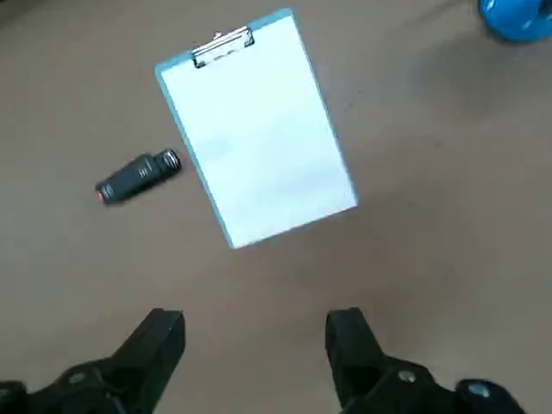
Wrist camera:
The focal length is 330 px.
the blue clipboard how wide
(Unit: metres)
0.221 m.
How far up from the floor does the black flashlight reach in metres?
0.081 m.
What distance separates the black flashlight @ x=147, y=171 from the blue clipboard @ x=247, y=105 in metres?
0.176 m.
